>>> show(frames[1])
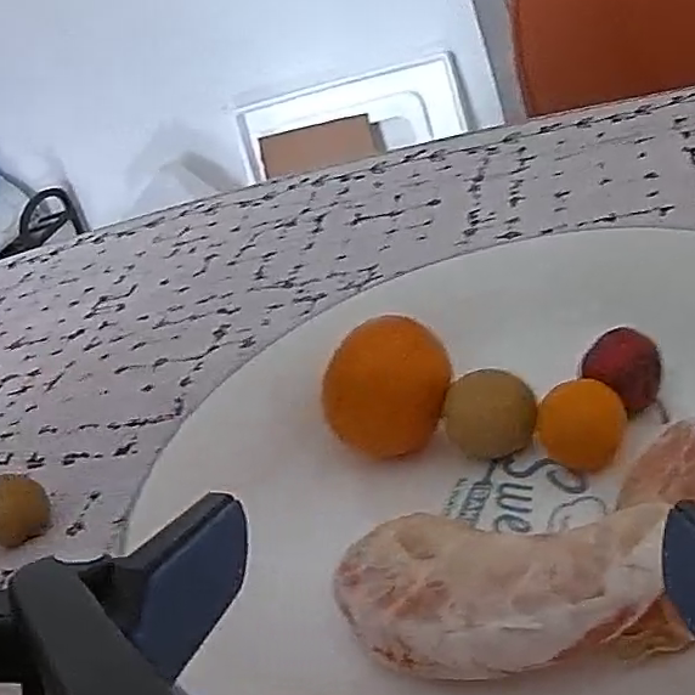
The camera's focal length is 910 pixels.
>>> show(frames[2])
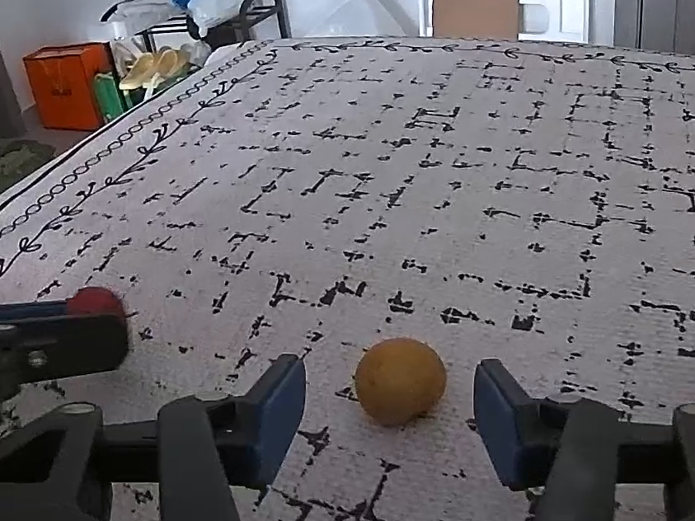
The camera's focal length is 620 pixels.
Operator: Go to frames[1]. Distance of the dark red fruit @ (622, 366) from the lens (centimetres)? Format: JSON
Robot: {"result_cm": 25.5}
